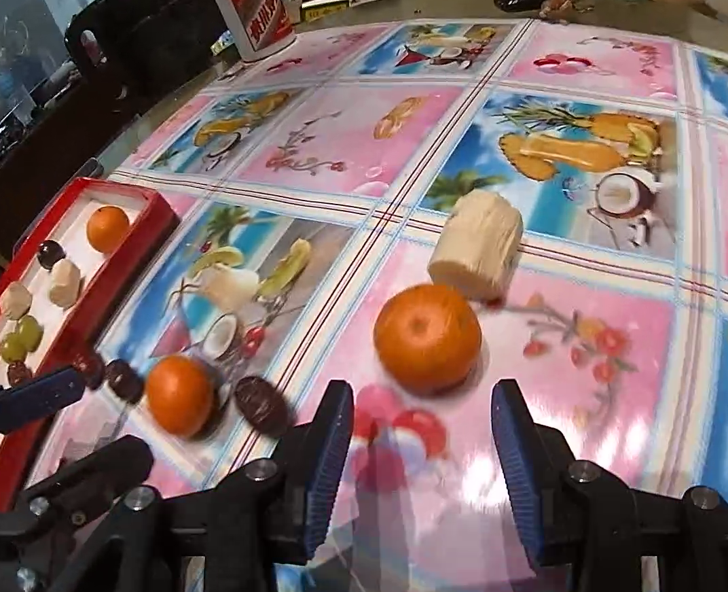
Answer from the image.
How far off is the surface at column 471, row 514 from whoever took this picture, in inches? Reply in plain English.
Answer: In camera coordinates, the surface at column 471, row 514 has a depth of 4.7in.
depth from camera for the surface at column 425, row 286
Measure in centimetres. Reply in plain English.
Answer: The surface at column 425, row 286 appears at a camera distance of 14.0cm.
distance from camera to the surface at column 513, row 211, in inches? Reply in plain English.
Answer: Relative to the camera, the surface at column 513, row 211 sits at a depth of 6.2in.
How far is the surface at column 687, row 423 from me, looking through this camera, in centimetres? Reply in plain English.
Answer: Seen from the camera, the surface at column 687, row 423 lies at a depth of 10.6cm.
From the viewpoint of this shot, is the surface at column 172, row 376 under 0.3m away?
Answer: Yes
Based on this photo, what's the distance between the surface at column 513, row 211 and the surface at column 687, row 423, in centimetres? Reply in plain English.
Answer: The straight-line distance between the surface at column 513, row 211 and the surface at column 687, row 423 is 10.7cm.
